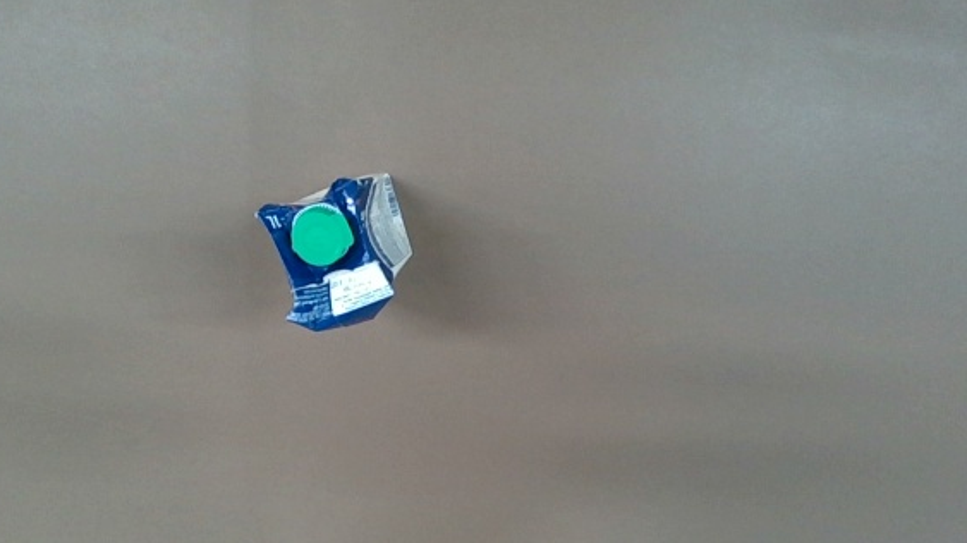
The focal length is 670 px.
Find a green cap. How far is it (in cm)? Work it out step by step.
Location: (323, 237)
Endpoints: (298, 213), (342, 256)
Span in the image = √((342 − 298)² + (256 − 213)²) = 62 px
Real span ≈ 3.3 cm
Distance = focal length × real span ÷ span in the image = 670 × 3.3 ÷ 62 = 35.7 cm
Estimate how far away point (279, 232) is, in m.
0.371
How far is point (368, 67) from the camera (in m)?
0.525
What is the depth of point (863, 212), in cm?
54.6
